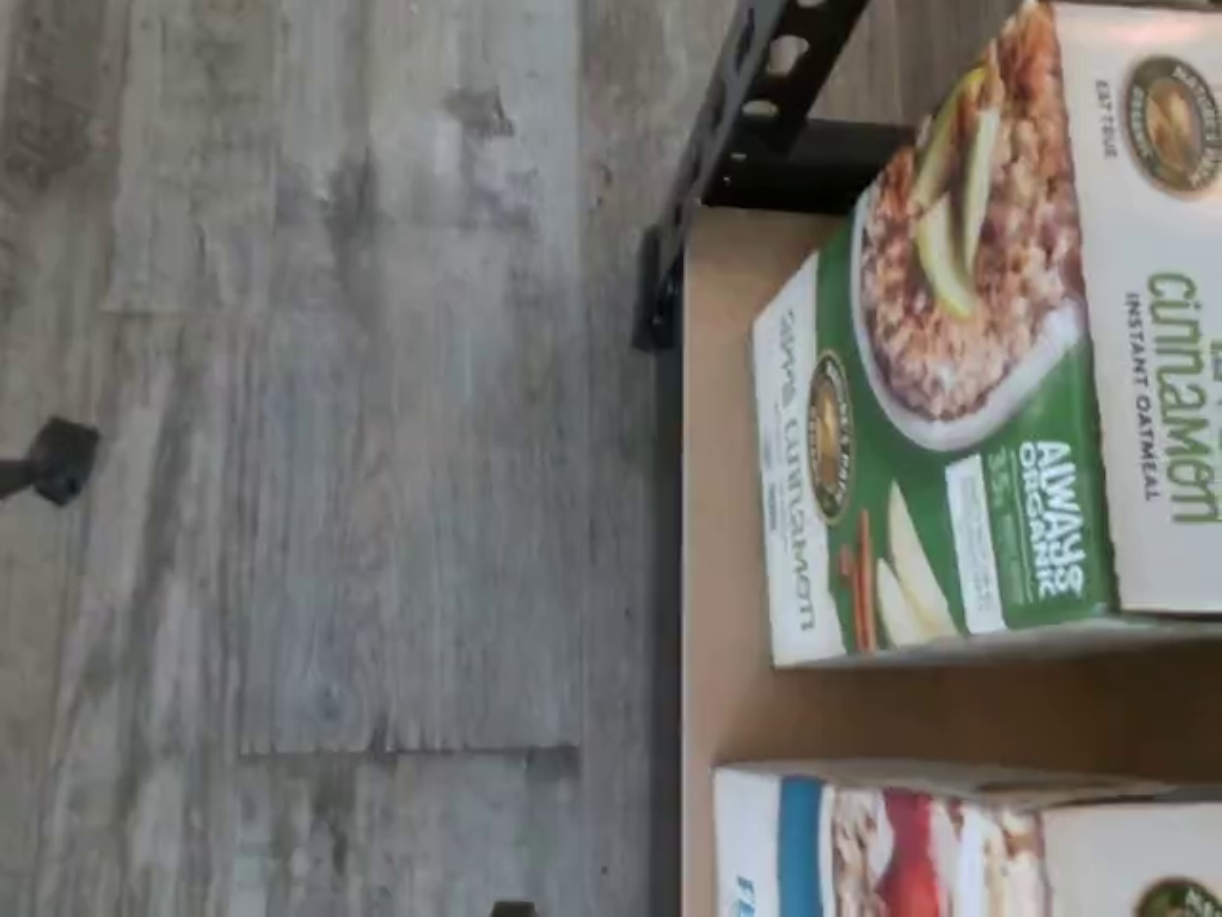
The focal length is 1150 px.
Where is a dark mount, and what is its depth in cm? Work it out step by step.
Pixel: (58, 467)
Opposite edges: (45, 498), (53, 418)
Size in pixels = sqrt((53 - 45)^2 + (498 - 418)^2) = 80 px
Real size ≈ 3.2 cm
Depth = focal length * real size / size in pixels = 1150 * 3.2 / 80 = 46.0 cm
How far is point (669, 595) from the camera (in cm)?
47.6
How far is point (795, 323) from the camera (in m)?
0.363
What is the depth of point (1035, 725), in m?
0.403
